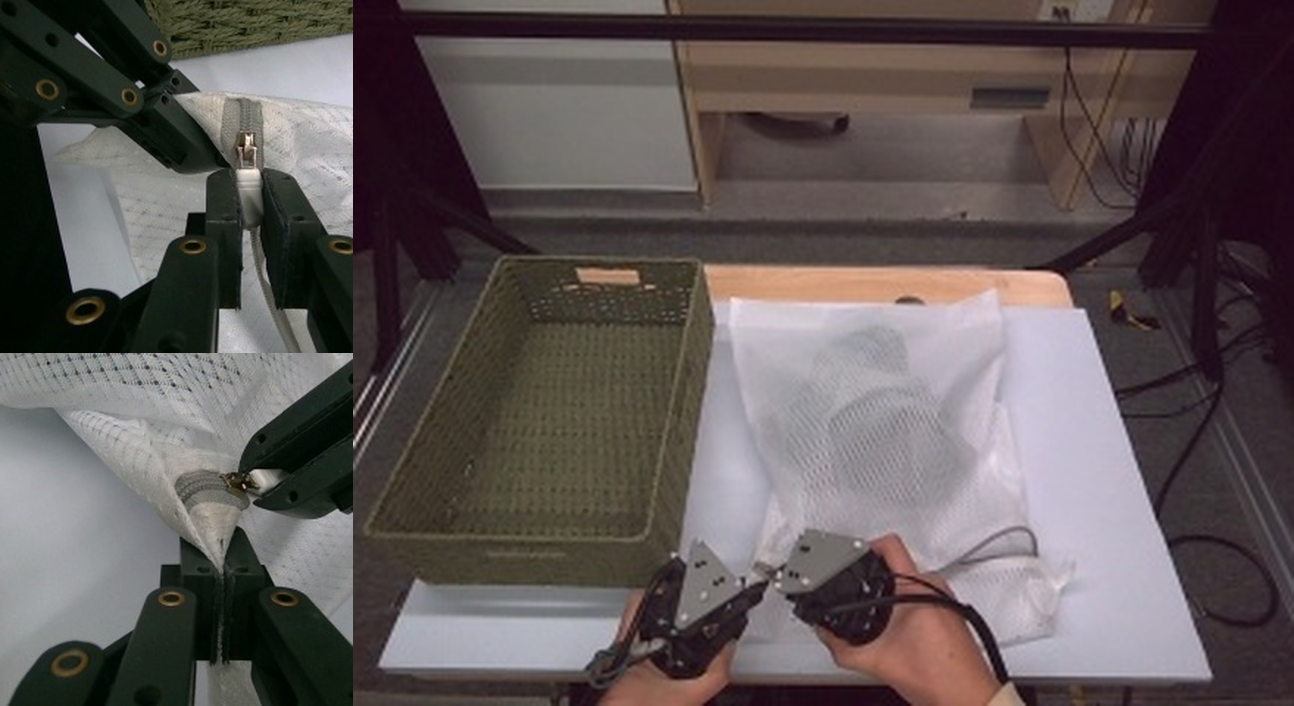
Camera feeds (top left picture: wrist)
Depth to the spot at pixel column 68, row 283, please.
Answer:
about 0.155 m
I wonder if the spot at pixel column 11, row 264 is further away from the camera than the zipper @ column 241, row 122. Return a boolean.
Answer:
true
The brass slider @ column 246, row 150 is how far from the camera?
Answer:
about 0.089 m
